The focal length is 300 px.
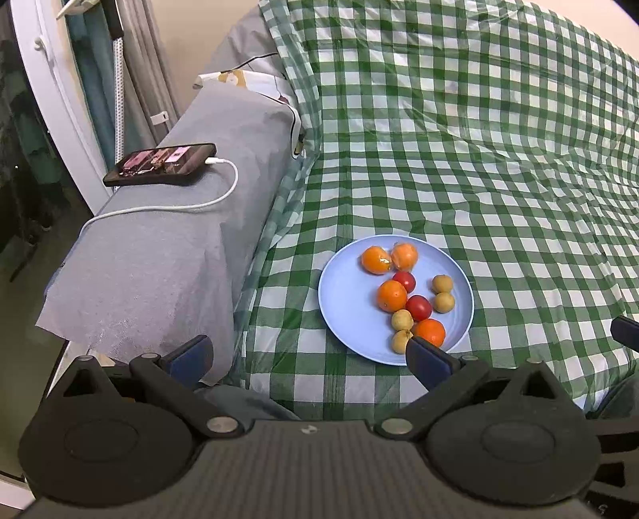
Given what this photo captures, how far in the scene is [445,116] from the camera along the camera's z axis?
57.7cm

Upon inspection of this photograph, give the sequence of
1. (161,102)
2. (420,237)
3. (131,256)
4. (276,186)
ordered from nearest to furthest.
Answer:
(131,256) < (420,237) < (276,186) < (161,102)

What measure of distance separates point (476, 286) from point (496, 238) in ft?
0.411

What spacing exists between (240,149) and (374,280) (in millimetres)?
259

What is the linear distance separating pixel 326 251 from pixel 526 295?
300mm

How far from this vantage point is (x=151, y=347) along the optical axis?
0.705ft

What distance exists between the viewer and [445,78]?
0.533m

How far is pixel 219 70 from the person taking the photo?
0.559m

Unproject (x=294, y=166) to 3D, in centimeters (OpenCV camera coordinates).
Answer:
(-3.3, -18.9, 53.9)

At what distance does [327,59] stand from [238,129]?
1.047 feet

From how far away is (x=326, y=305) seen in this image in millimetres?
348

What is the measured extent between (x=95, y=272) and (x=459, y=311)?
1.325 feet

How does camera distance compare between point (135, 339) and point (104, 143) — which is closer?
point (135, 339)

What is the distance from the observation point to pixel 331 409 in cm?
29.2

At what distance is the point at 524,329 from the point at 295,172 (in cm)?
45.7

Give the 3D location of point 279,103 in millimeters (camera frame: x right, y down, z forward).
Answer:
(-62, -308, 503)

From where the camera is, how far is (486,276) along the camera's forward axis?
37.7 cm

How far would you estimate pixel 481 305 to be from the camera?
344 millimetres

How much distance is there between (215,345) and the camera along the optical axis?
286 millimetres

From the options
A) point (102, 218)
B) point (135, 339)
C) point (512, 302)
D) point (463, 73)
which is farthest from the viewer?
point (463, 73)

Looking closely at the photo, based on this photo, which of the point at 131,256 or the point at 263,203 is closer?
the point at 131,256

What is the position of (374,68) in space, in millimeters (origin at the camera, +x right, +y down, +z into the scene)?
(138, -440, 545)

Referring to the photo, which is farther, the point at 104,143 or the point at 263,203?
the point at 104,143
